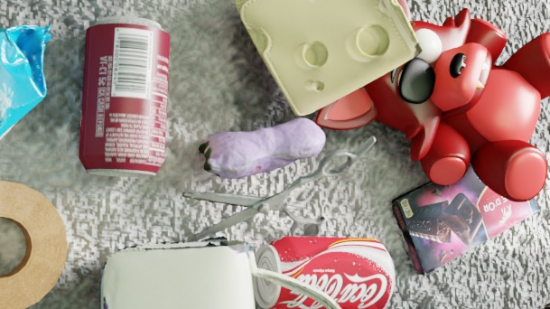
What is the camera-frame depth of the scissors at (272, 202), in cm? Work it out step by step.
Opposite edges: (182, 195), (376, 138)
Physical size across the view ~ 15.9 cm
Apparent size = sqrt((376 - 182)**2 + (195 - 138)**2) = 202 px
Focal length ~ 830 px
Distance from the camera = focal length * physical size / apparent size = 830 * 15.9 / 202 = 65.3 cm
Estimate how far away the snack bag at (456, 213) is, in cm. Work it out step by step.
Opposite edges: (412, 261), (535, 199)
Physical size across the view ~ 12.8 cm
Apparent size = sqrt((535 - 412)**2 + (261 - 199)**2) = 138 px
Distance from the camera = focal length * physical size / apparent size = 830 * 12.8 / 138 = 77.0 cm
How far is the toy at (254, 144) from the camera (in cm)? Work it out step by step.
Opposite edges: (204, 160), (325, 137)
Physical size across the view ~ 9.8 cm
Apparent size = sqrt((325 - 204)**2 + (160 - 137)**2) = 123 px
Distance from the camera = focal length * physical size / apparent size = 830 * 9.8 / 123 = 66.1 cm
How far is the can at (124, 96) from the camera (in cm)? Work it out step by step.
Opposite edges: (128, 18), (121, 174)
Physical size across the view ~ 11.8 cm
Apparent size = sqrt((128 - 121)**2 + (174 - 18)**2) = 156 px
Distance from the camera = focal length * physical size / apparent size = 830 * 11.8 / 156 = 62.8 cm
